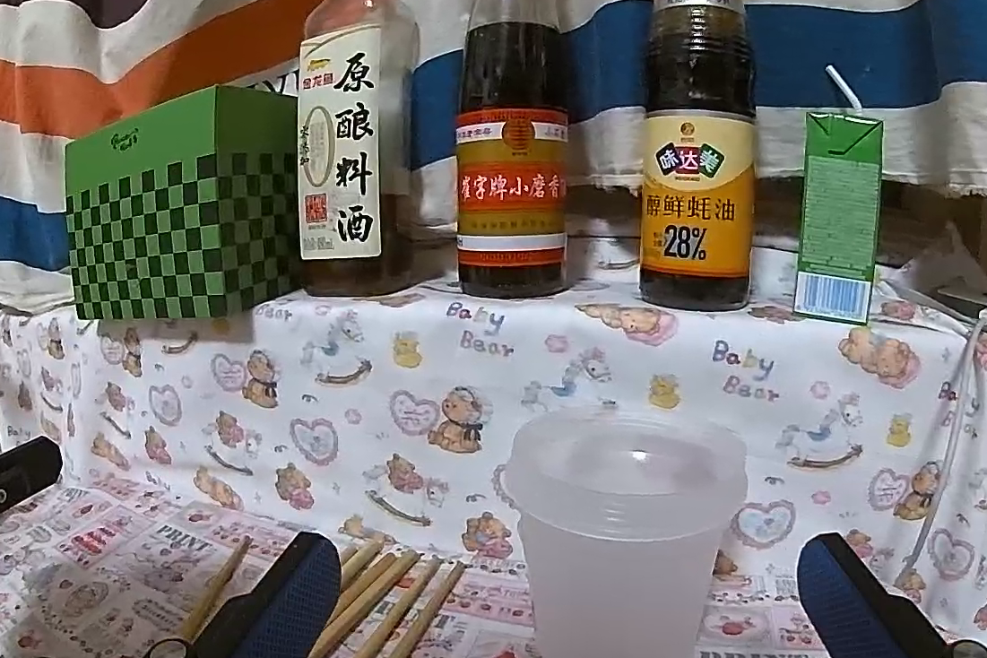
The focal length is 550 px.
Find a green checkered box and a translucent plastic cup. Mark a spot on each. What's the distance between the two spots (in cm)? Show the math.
Green checkered box: pixel (178, 195), depth ≈ 24.2 cm
Translucent plastic cup: pixel (627, 503), depth ≈ 18.1 cm
Difference in the image plane ≈ 28.2 cm
Depth difference = 24.2 - 18.1 = 6.1 cm
Total distance = √(difference in the image plane² + depth difference²) = √(28.2² + 6.1²) = 28.9 cm
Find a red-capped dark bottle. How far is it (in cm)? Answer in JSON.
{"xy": [513, 74], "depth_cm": 25.9}
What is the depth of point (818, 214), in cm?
24.7
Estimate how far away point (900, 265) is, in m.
0.343
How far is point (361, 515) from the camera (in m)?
0.316
